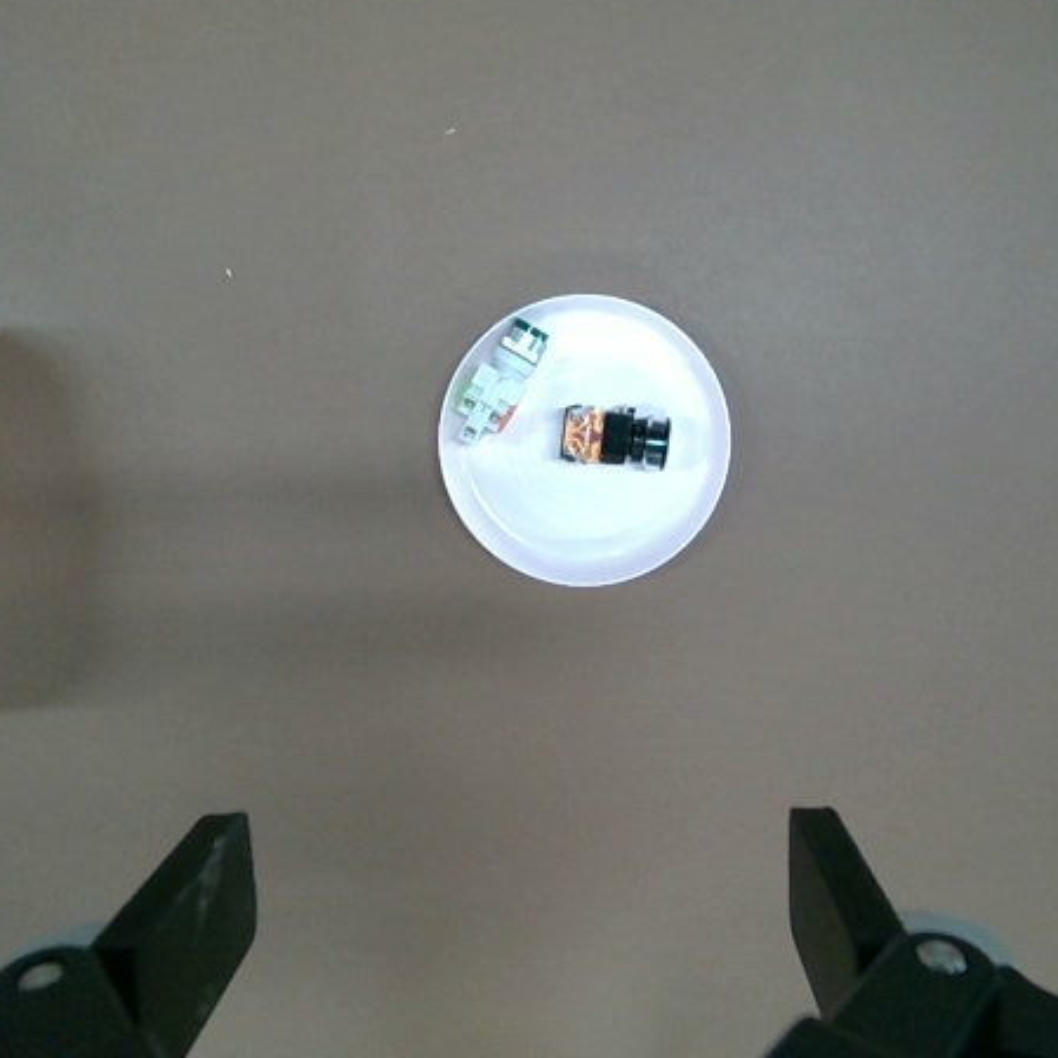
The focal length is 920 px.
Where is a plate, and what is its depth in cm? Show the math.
Location: (578, 526)
Edges: (439, 440), (729, 440)
Size in the image = 729 - 439 = 290 px
Real size ~ 18.4 cm
Depth = focal length * real size / size in the image = 920 * 18.4 / 290 = 58.4 cm
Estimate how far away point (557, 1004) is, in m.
0.644
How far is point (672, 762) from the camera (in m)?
0.620
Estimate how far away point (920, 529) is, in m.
0.598
